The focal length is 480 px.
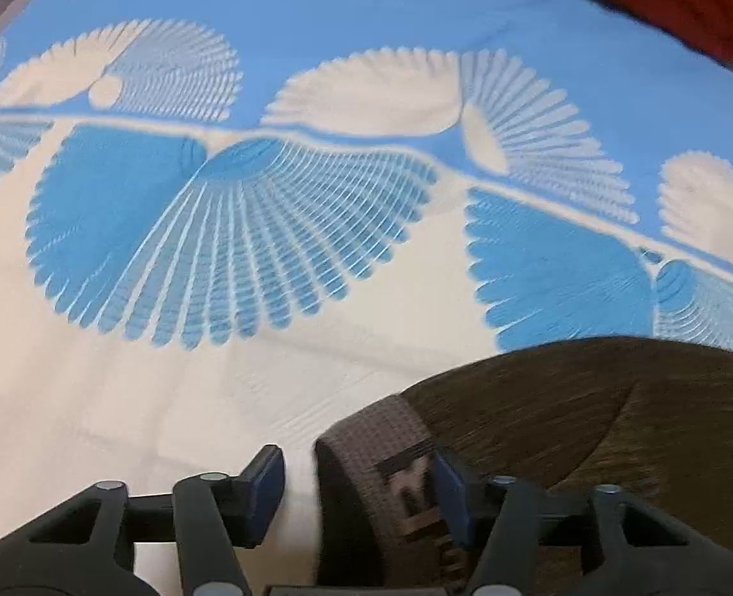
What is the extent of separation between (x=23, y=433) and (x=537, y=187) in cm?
33.9

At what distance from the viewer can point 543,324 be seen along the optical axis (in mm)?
246

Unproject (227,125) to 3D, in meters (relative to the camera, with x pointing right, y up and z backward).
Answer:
(-0.094, 0.120, -0.303)

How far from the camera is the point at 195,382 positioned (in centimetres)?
21.4

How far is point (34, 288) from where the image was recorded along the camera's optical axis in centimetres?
23.2

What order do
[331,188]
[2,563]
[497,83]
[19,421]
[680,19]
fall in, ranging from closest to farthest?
[2,563] < [19,421] < [331,188] < [497,83] < [680,19]

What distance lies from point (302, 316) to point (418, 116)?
17.6 cm

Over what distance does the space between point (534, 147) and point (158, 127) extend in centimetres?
26.8

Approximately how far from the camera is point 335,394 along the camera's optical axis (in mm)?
218

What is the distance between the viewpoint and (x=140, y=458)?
19.4 cm

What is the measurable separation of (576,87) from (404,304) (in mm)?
287

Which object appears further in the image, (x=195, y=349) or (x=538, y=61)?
(x=538, y=61)

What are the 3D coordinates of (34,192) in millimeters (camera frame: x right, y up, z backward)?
(-230, 80, -267)

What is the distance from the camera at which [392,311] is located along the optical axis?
0.242 m

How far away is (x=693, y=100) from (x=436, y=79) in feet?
1.048

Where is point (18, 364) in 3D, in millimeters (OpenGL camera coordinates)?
(-192, -32, -208)

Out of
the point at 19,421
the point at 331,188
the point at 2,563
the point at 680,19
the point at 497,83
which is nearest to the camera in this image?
the point at 2,563

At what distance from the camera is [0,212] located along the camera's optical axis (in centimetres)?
25.8

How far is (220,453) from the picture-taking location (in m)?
0.199

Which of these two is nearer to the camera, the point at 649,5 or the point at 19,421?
the point at 19,421

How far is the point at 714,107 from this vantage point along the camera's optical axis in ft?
1.348

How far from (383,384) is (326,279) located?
0.063 m

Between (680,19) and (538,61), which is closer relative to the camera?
(538,61)
